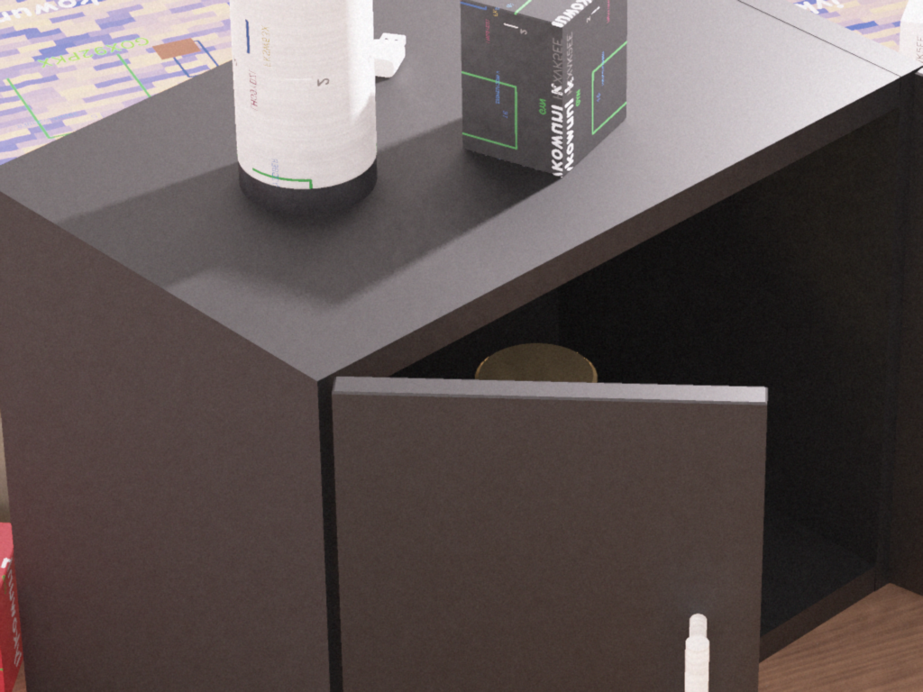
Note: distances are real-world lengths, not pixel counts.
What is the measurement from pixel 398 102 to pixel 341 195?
4.24 inches

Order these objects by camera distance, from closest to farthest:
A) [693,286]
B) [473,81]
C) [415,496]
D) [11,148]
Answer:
1. [415,496]
2. [473,81]
3. [693,286]
4. [11,148]

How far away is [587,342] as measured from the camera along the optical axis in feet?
7.834

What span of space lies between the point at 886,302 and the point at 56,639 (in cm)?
47.4

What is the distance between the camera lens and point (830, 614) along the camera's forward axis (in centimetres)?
225.9

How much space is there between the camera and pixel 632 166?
6.659 ft

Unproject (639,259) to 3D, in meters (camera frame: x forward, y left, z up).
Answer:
(2.321, -0.101, 0.049)

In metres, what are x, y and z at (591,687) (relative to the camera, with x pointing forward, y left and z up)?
(1.951, -0.062, -0.163)

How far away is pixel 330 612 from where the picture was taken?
194.8 centimetres

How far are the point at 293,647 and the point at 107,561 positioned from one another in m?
0.146

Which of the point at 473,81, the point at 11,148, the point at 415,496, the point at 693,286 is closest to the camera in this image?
the point at 415,496

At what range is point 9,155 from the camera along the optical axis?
4.449 m

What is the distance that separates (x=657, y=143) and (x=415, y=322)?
200 mm

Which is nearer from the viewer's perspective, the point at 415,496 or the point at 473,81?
the point at 415,496

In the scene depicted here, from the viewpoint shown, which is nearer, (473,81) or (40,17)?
(473,81)

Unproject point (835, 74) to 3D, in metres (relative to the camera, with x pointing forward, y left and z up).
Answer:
(2.103, -0.192, 0.139)

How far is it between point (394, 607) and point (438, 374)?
1.393 ft

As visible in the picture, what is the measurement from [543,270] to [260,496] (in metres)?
0.173

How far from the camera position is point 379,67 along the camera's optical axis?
2.105 meters

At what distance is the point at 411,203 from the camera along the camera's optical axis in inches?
78.88

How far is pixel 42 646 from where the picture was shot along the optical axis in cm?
217.1

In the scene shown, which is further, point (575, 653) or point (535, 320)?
point (535, 320)

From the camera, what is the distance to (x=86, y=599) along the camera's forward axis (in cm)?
211.6
